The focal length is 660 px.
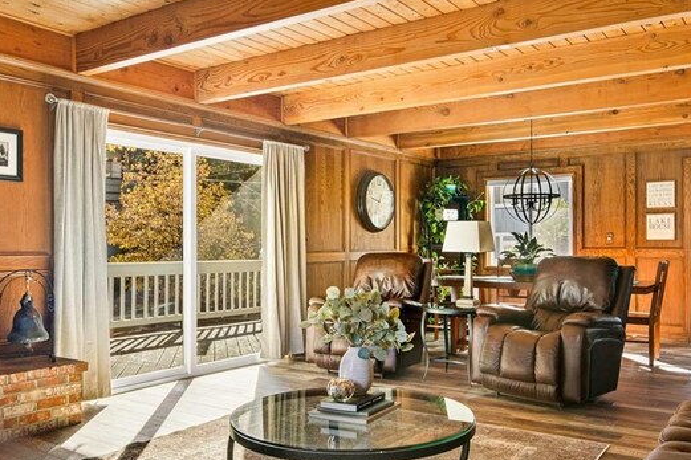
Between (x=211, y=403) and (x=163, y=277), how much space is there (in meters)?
1.64

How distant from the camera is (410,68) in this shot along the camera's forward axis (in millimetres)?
5842

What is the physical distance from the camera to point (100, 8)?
4.18 m

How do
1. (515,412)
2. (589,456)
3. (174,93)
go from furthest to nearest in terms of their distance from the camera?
1. (174,93)
2. (515,412)
3. (589,456)

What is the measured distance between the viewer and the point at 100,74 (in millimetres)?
4920

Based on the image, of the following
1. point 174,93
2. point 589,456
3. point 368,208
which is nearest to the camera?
point 589,456

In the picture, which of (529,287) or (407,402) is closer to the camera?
(407,402)

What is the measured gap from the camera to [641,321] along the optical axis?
6.38 metres

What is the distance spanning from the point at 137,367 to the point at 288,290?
1684 millimetres

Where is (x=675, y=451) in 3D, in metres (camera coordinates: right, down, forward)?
(1.11, 0.74, 2.22)

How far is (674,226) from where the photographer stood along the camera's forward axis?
26.0 ft

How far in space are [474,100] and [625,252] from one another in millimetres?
2939

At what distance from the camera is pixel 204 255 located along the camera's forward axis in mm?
6188

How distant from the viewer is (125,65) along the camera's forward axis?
14.7ft

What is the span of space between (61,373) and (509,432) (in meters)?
2.78

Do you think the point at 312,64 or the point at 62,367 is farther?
the point at 312,64

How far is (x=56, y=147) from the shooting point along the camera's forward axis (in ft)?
15.1

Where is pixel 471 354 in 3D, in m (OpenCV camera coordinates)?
(0.98, 0.98, 5.17)

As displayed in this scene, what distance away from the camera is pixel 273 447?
7.51ft

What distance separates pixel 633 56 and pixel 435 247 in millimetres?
4728

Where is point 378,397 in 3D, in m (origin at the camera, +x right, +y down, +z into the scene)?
(0.14, 0.73, 2.87)

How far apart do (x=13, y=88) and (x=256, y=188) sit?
8.73ft
